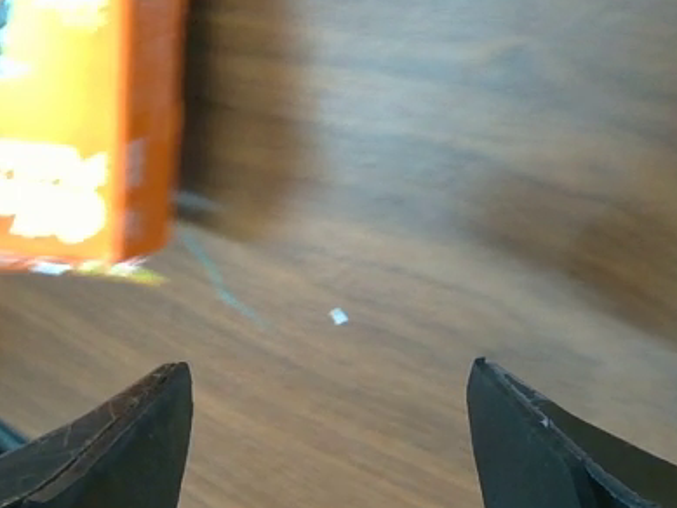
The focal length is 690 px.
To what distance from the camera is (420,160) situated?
0.644 ft

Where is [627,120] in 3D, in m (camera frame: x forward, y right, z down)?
(0.165, 0.069, -0.032)

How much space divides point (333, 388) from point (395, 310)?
1.72 inches

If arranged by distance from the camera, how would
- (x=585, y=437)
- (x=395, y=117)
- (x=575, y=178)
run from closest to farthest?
(x=585, y=437)
(x=575, y=178)
(x=395, y=117)

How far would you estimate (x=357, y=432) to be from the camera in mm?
242

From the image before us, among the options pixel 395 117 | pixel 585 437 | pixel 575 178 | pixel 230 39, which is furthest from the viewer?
pixel 230 39

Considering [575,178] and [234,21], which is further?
[234,21]

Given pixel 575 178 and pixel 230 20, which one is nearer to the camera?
pixel 575 178

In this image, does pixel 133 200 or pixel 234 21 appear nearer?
pixel 133 200

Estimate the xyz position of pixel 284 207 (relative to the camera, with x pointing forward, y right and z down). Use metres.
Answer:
(0.227, -0.018, -0.015)

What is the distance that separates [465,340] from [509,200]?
0.152 ft

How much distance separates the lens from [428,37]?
18.3 centimetres

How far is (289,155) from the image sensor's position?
219 mm

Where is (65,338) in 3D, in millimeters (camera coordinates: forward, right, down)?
(319, -129, 40)

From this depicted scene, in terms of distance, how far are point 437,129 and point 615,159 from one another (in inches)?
1.85

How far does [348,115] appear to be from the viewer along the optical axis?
20.3 cm

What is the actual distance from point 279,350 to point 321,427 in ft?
0.107

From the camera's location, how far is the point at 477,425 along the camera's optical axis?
14.0 centimetres

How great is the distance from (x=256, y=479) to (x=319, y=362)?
73 millimetres

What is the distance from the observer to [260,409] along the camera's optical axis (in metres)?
0.265

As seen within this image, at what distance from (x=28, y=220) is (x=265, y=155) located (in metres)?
0.074

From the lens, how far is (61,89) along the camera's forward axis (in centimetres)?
18.8

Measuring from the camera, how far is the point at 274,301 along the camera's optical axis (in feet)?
0.797
